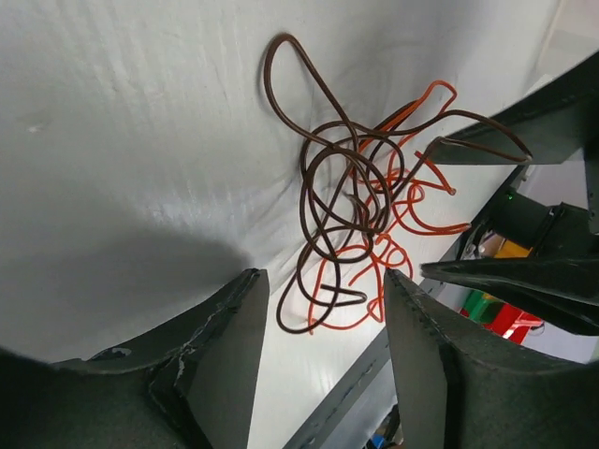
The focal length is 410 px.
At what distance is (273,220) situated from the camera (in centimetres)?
14.7

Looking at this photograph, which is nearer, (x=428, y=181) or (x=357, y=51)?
(x=357, y=51)

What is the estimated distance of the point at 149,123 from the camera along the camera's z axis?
0.092 meters

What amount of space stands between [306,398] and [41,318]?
234 mm

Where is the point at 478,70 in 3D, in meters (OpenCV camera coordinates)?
(0.105, -0.091, 0.231)

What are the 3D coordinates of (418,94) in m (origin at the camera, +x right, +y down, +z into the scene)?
(0.055, -0.061, 0.185)

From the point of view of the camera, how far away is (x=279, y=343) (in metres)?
0.205

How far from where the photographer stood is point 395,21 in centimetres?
14.3

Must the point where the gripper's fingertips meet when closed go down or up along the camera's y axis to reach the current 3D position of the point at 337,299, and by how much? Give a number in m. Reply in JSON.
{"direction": "down", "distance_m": 0.023}

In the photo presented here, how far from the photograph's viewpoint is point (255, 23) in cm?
10.0

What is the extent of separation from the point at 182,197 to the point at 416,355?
0.071 metres

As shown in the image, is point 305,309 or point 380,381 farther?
point 380,381

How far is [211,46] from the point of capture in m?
0.093

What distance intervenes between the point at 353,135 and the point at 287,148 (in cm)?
3.1

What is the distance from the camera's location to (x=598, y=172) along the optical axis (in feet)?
0.587

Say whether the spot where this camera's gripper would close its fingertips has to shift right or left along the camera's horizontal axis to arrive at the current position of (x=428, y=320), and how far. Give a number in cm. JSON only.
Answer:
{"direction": "right", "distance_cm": 2.0}

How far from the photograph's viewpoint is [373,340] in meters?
0.368

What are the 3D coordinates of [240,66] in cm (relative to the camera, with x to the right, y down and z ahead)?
(-1.5, -3.9, 10.3)

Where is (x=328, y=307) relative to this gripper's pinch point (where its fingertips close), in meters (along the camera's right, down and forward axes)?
(0.007, 0.026, 0.076)

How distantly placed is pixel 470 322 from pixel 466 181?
0.921ft

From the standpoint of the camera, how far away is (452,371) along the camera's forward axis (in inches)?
2.56

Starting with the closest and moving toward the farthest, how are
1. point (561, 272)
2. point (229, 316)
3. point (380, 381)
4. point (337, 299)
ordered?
1. point (229, 316)
2. point (561, 272)
3. point (337, 299)
4. point (380, 381)

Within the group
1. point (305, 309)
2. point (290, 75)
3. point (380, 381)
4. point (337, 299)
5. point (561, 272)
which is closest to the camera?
point (290, 75)

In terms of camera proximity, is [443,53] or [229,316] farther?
[443,53]

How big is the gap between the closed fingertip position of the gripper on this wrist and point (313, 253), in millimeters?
35

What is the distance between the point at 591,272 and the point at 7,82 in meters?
0.164

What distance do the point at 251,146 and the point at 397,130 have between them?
9.1 cm
